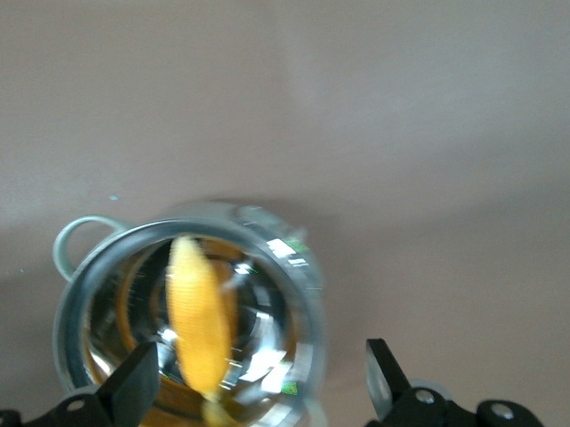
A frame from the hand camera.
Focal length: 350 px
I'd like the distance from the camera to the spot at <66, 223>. 43.2 cm.
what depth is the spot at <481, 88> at 41.2 cm.
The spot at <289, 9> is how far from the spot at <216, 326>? 35.8 cm.
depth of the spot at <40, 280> 44.0 cm.
